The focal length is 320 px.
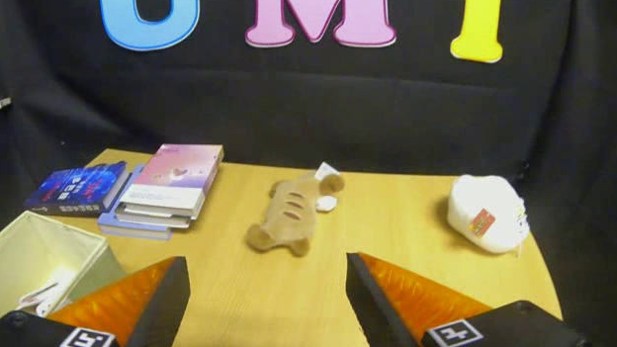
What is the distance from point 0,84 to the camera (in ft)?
2.31

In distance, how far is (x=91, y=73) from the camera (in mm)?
771

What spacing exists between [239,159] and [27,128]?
0.81m

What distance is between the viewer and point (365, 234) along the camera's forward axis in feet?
2.03

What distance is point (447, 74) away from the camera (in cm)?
71.8

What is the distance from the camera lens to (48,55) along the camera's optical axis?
2.403 feet

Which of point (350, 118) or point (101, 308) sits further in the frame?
point (350, 118)

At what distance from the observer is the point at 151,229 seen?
0.58m

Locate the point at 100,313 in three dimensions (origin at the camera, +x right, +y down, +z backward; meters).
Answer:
(-0.071, 0.061, -0.088)

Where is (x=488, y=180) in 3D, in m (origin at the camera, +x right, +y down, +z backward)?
(0.348, 0.026, -0.559)

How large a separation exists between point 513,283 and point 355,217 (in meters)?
0.36

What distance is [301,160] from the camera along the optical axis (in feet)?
2.94

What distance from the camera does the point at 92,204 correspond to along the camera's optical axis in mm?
573

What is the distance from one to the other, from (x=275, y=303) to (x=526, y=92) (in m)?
0.84

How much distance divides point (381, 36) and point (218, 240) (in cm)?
62.3

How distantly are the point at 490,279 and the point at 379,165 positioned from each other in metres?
0.49

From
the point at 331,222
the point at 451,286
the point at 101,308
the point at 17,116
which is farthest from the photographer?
the point at 17,116

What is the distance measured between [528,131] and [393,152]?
436 millimetres

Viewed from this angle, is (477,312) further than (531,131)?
No

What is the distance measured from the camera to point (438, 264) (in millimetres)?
538

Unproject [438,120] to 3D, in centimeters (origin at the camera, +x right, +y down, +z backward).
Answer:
(34.4, -14.9, -79.5)

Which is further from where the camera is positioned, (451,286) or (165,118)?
(165,118)

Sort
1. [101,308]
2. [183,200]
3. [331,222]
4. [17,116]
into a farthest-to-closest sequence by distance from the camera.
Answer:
[17,116] > [331,222] > [183,200] > [101,308]
